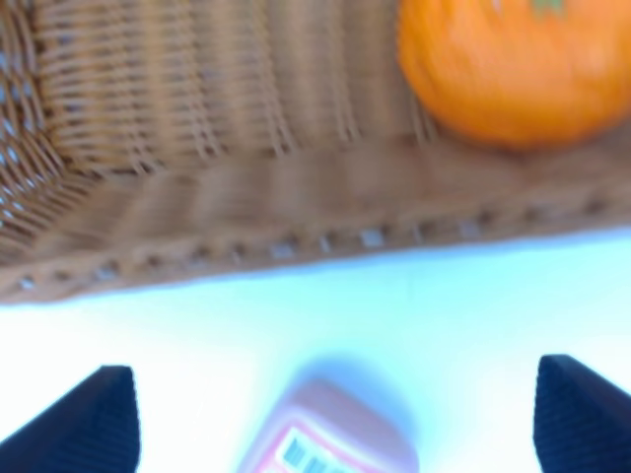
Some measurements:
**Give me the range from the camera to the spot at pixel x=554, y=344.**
It's about 226 mm away.

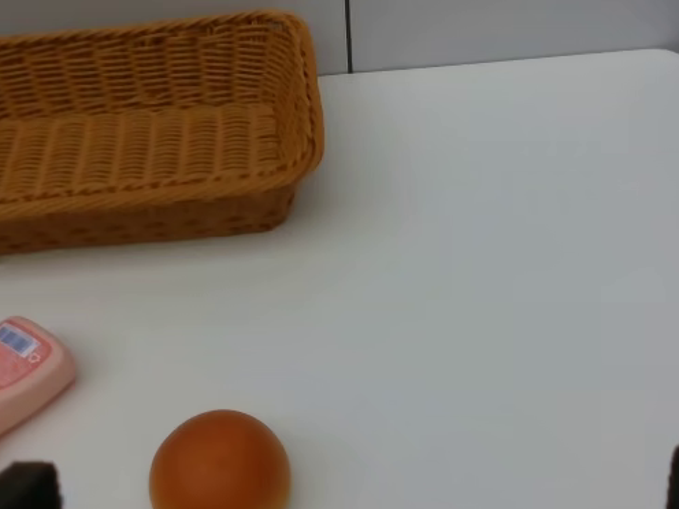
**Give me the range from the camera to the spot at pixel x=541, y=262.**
It's about 521 mm away.

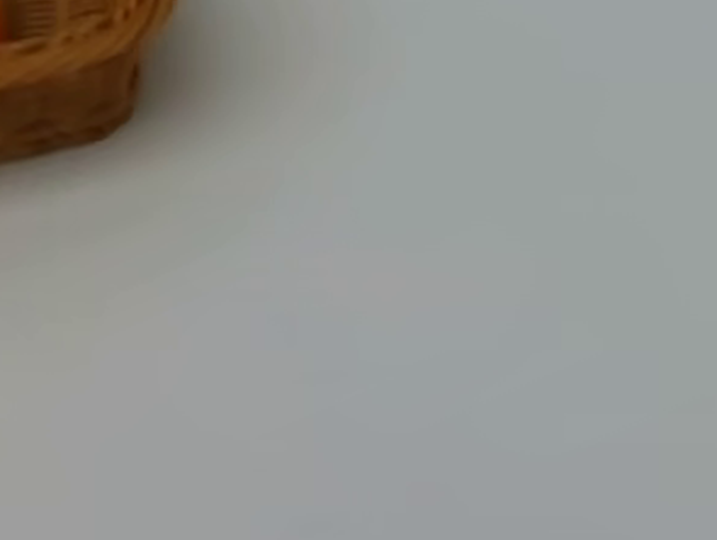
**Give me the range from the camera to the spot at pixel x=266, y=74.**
It's about 557 mm away.

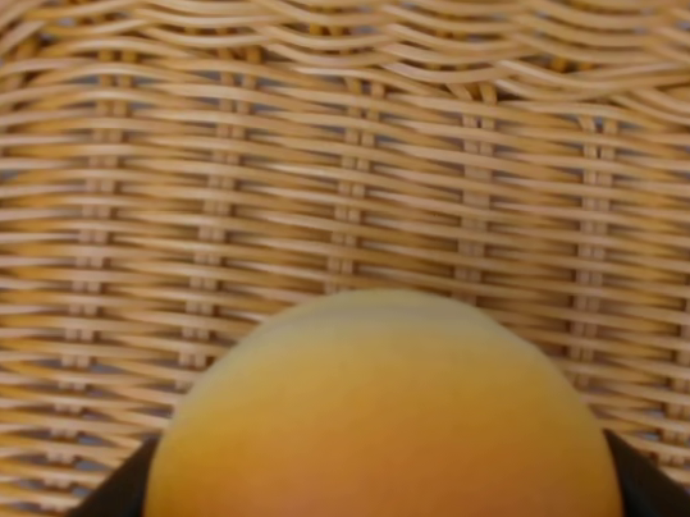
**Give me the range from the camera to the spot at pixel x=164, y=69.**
It's about 158 mm away.

